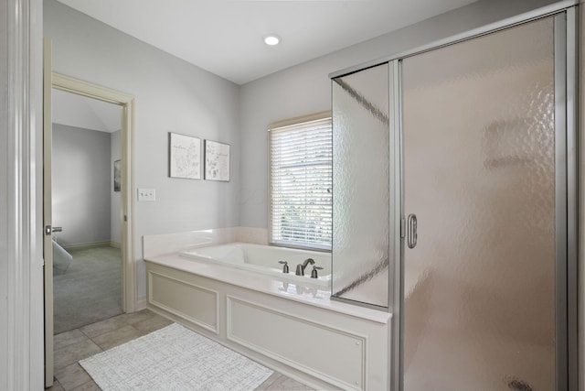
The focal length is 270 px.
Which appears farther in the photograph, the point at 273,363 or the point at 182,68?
the point at 182,68

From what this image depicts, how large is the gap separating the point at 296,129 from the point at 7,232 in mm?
2653

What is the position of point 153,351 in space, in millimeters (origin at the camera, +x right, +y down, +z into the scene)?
(-992, 1106, 1943)

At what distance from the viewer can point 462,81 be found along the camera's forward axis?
129 cm

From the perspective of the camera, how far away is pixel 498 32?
3.92ft

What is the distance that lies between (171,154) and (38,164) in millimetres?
2119

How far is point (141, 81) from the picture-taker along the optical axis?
264 centimetres

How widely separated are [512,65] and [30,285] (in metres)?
1.91

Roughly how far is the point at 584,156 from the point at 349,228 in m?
1.02

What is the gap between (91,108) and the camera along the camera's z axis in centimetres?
513

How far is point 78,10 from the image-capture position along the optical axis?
2219 millimetres

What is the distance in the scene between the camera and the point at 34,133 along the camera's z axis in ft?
2.59

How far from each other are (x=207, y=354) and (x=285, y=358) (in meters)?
0.60

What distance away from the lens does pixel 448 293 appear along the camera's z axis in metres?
1.32

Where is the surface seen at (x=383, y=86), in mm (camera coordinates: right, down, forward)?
(502, -600, 1507)

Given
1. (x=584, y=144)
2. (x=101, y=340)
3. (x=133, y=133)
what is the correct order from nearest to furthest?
(x=584, y=144), (x=101, y=340), (x=133, y=133)

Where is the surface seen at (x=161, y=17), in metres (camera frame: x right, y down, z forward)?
(-1.11, -1.50, 2.30)

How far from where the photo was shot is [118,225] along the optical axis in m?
5.71

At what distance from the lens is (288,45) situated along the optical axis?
271 cm

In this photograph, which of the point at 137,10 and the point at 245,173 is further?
the point at 245,173

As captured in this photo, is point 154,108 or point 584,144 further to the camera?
point 154,108

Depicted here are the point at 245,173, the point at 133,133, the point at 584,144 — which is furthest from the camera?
the point at 245,173

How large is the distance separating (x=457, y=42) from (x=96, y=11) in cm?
267
